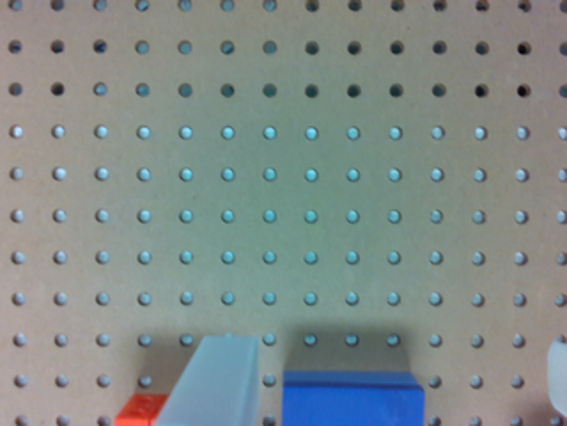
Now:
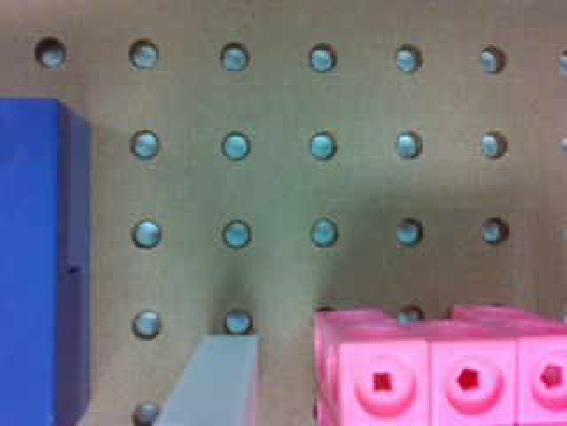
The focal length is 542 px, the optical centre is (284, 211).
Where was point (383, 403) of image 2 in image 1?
out of view
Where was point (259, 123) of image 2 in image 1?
[488, 372]
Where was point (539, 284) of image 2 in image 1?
out of view
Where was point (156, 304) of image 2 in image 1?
out of view
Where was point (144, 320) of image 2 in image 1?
out of view
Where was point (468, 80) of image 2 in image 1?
out of view
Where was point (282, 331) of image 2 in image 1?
out of view
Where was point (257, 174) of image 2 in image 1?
[486, 396]
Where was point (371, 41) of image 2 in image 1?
[542, 334]
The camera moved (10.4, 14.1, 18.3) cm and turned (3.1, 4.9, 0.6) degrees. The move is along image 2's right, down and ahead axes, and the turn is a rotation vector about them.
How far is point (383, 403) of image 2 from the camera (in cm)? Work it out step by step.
Same point in image 1: out of view, so can't triangulate
Depth by eye ~ 12.0 cm
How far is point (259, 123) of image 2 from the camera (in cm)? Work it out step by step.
Same point in image 1: (488, 372)
Lens distortion: small
Without the rotation = (488, 372) rotated by (-3.1, -4.9, -0.6) degrees = (441, 398)
Parallax in y = 398 - 123 = 275 px
Pixels from centre = 398 - 211 = 187 px
Depth = (focal length * move down - pixels from centre * move ahead) / parallax = (542 * 14.1 - 187 * 18.3) / 275 = (7642.2 - 3422.1) / 275 = 4220.1 / 275 = 15.3 cm
